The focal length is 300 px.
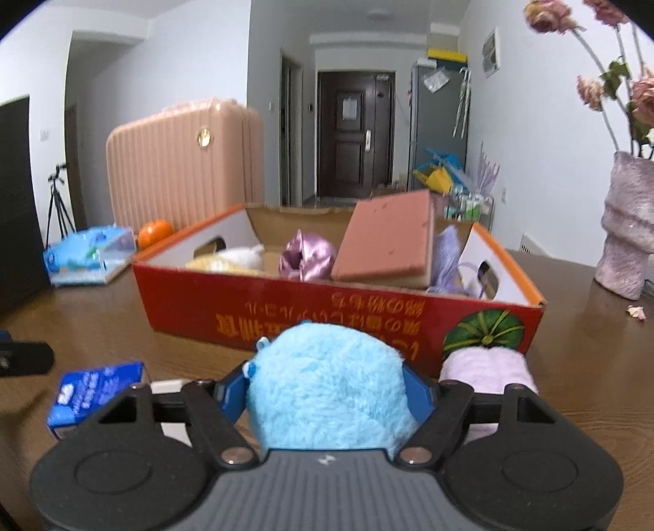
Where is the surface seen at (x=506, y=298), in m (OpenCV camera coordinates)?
(0.148, 0.003, 0.221)

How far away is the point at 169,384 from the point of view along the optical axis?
15.1 cm

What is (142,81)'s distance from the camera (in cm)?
218.4

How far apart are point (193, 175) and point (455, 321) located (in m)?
0.434

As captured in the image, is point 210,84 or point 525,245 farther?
point 210,84

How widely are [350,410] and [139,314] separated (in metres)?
0.273

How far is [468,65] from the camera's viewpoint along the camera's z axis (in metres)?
2.013

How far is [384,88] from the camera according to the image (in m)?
3.641

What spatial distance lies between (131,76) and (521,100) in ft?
11.916

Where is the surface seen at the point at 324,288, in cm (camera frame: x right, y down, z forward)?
(-0.2, -0.4, 18.9)

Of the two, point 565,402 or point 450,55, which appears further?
point 450,55

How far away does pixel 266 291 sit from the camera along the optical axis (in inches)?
7.87

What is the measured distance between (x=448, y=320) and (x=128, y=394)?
0.174 meters

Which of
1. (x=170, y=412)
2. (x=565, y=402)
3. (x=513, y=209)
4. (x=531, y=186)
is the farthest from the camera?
(x=513, y=209)

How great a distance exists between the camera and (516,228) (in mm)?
1305

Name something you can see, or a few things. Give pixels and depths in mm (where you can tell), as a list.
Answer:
- wooden table (102, 326): 254 mm
- red cardboard box (286, 310): 204 mm
- pale pink fuzzy roll (487, 367): 143 mm
- fluffy blue plush toy (327, 392): 104 mm
- brown sponge block (388, 240): 221 mm
- crumpled purple satin cloth (307, 255)

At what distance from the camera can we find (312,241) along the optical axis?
302mm

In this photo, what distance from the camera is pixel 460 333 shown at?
0.183 m
